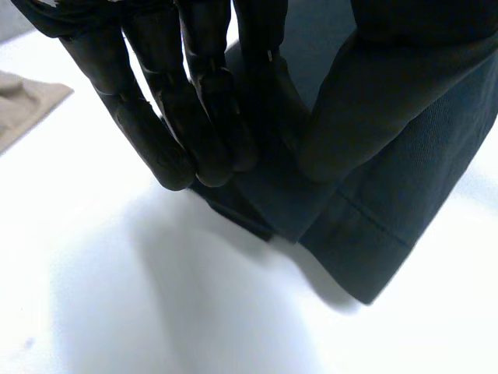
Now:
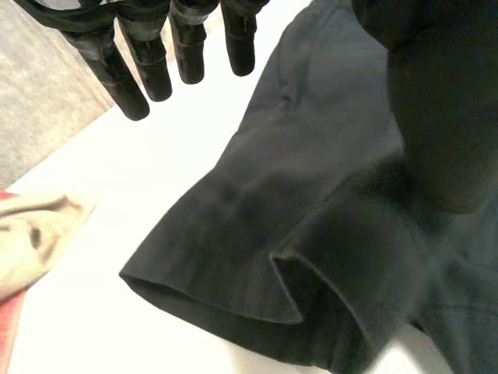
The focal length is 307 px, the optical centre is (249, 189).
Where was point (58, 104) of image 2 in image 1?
out of view
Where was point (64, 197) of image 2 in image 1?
[20, 85]
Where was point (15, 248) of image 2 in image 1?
out of view
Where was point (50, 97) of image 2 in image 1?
out of view
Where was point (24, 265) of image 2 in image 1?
out of view
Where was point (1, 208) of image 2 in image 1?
out of view
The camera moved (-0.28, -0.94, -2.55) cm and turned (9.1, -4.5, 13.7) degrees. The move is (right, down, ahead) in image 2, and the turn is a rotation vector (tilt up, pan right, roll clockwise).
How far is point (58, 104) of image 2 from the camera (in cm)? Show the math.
Same point in image 1: out of view, so can't triangulate
Estimated depth ~ 61.4 cm
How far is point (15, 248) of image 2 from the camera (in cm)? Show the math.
Same point in image 1: out of view, so can't triangulate
Estimated depth ~ 31.4 cm
